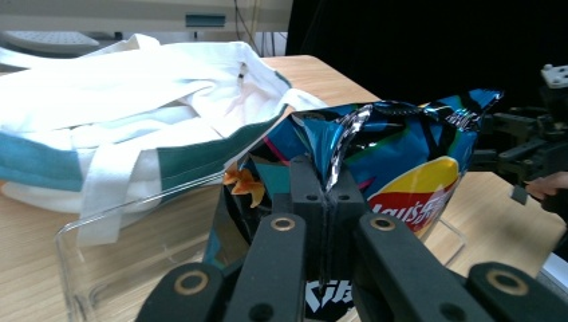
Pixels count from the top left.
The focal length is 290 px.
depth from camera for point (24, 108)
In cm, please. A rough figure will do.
about 29 centimetres

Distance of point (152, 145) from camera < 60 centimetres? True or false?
true

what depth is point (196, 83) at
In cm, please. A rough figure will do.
about 39 centimetres

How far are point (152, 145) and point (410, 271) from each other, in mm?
about 346 millimetres

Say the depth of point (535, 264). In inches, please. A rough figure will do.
about 13 inches

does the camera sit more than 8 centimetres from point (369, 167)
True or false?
true

